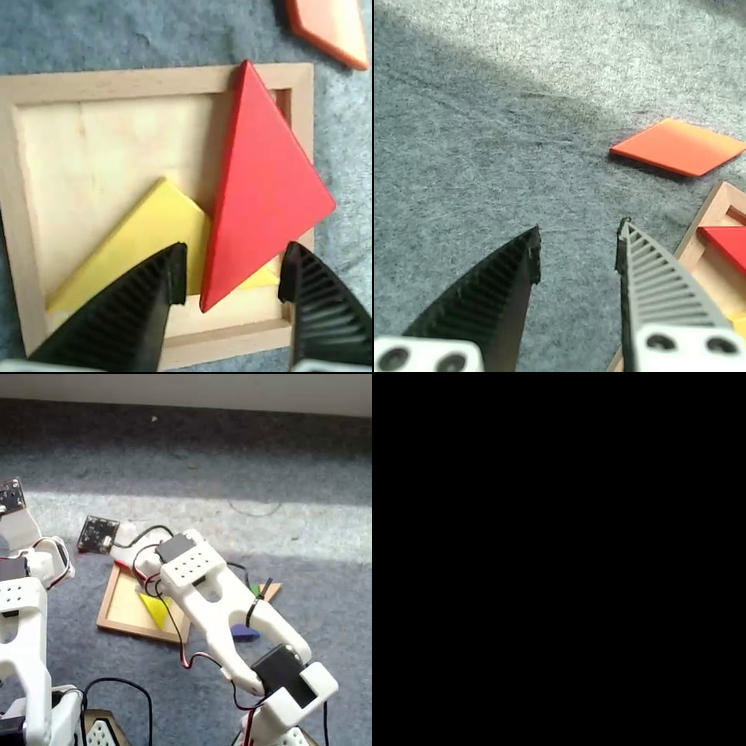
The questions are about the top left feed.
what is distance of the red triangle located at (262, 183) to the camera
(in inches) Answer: roughly 5.7 inches
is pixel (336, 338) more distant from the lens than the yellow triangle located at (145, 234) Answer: no
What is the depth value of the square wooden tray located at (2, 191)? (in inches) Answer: roughly 5.6 inches
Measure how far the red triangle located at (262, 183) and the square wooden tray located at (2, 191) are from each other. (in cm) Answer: roughly 9.5 centimetres
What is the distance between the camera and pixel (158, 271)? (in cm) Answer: roughly 10.7 centimetres
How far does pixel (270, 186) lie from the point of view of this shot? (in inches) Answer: roughly 5.7 inches
